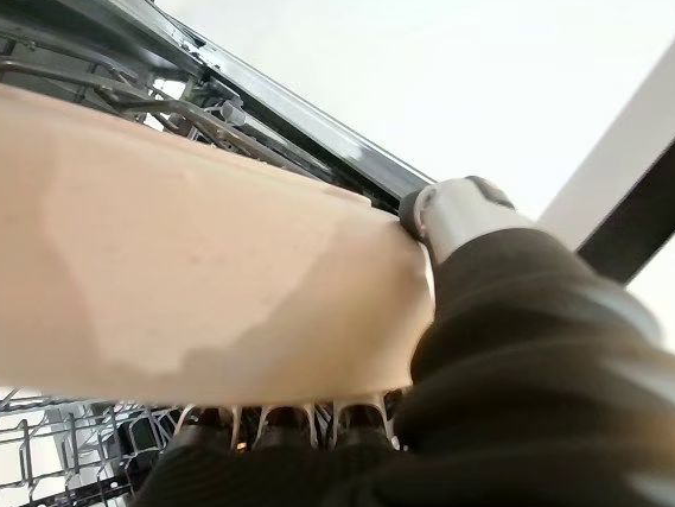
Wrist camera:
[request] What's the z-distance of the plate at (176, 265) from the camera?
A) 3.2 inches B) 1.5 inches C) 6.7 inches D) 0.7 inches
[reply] A) 3.2 inches
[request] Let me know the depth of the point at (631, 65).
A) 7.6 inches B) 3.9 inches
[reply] A) 7.6 inches
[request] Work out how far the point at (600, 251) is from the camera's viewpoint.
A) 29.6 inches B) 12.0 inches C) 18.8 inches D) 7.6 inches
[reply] D) 7.6 inches
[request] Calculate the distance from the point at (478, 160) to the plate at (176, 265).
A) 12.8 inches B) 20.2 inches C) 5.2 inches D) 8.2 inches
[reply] D) 8.2 inches
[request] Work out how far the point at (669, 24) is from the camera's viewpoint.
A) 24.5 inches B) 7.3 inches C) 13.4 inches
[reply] B) 7.3 inches
